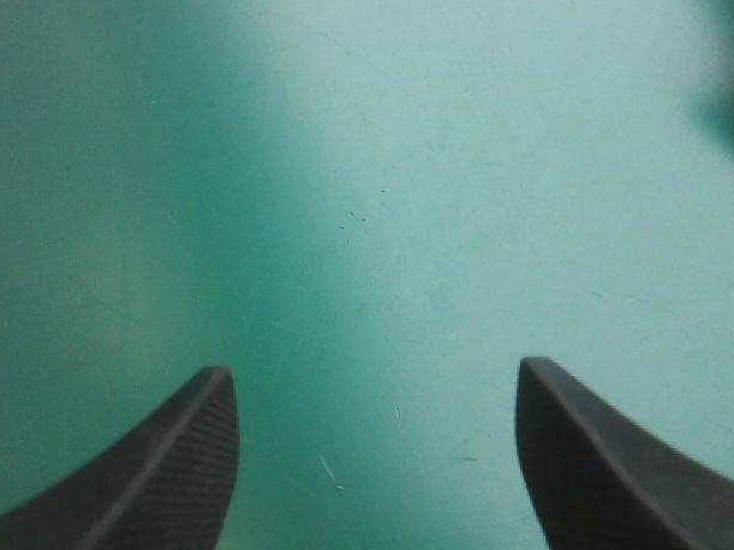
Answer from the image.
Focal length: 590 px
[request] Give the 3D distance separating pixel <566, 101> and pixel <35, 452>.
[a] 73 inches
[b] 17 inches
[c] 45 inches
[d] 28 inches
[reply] b
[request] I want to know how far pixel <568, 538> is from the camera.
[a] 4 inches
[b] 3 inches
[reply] a
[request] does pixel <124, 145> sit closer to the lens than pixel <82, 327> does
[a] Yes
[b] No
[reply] b
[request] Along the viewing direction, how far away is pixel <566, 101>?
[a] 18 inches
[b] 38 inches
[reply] a
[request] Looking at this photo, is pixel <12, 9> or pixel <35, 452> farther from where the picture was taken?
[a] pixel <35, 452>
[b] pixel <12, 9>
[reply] b
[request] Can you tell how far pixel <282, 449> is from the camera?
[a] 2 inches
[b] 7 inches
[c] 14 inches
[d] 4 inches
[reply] c
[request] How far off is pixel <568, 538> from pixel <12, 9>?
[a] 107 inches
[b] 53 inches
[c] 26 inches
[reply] c
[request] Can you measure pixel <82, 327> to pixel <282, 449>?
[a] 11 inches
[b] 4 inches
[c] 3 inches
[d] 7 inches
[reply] d
